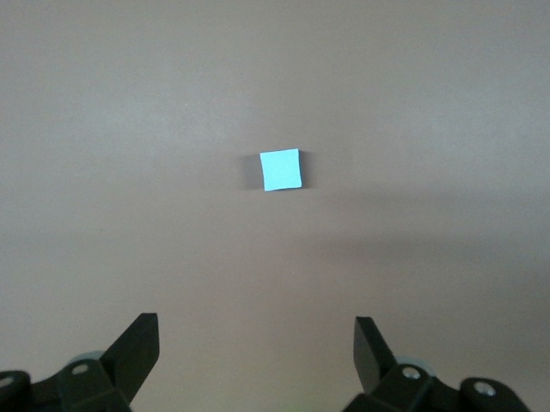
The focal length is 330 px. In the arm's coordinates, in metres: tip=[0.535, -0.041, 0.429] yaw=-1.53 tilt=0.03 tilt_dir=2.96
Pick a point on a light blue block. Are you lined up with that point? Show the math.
Light blue block: at (279, 165)
Going straight down, the gripper lands at: (274, 214)
Error right in the picture ≈ 0.013 m
Error up in the picture ≈ 0.088 m
Picture right, in the arm's axes = (cos(yaw), sin(yaw)) = (cos(-1.53), sin(-1.53)) = (0.041, -0.999)
Picture up, in the arm's axes = (-sin(yaw), cos(yaw)) = (0.999, 0.041)
Move = error right * picture right + error up * picture up = 0.013 * (0.041, -0.999) + 0.088 * (0.999, 0.041) = (0.088, -0.009) m
New position = tip + move = (0.535, -0.041) + (0.088, -0.009) = (0.623, -0.050) m
Length of the move = sqrt(0.088^2 + (-0.009)^2) = 0.088 m
Lined up (within 0.02 m)? 0.088 >= 0.02, so no
